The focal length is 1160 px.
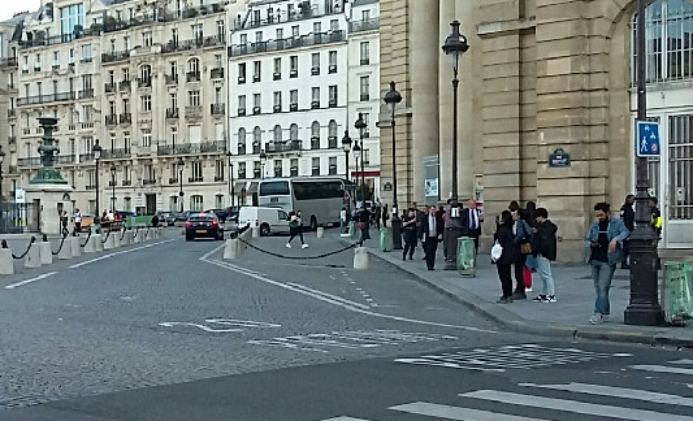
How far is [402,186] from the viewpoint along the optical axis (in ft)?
180

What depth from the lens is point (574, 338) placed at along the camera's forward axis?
55.4 feet

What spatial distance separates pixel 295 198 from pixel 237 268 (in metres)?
44.4

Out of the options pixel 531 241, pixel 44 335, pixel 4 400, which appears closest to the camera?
pixel 4 400

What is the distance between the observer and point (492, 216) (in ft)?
123

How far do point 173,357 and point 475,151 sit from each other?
91.8 feet

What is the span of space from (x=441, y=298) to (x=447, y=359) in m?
10.5

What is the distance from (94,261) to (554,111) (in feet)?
55.9

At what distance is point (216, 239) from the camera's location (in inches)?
2598

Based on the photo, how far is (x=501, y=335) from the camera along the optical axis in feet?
56.6

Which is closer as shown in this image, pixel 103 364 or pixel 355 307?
pixel 103 364

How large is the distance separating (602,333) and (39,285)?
15668mm

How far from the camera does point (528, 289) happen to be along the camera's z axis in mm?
23318

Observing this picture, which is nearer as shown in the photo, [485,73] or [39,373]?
[39,373]

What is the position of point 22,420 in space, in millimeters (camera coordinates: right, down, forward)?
(-2713, 1760, 9714)

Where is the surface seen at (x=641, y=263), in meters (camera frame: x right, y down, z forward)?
(4.35, 0.78, 17.20)

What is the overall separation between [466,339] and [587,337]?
1.79 metres

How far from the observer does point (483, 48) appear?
37645mm

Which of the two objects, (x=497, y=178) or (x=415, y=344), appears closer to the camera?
(x=415, y=344)

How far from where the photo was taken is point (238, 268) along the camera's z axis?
3547cm

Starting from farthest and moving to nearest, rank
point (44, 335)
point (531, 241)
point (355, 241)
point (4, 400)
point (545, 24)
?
1. point (355, 241)
2. point (545, 24)
3. point (531, 241)
4. point (44, 335)
5. point (4, 400)

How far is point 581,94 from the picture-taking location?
31.3 m

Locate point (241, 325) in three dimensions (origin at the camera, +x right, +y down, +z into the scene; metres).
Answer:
(-1.65, 1.80, 18.17)
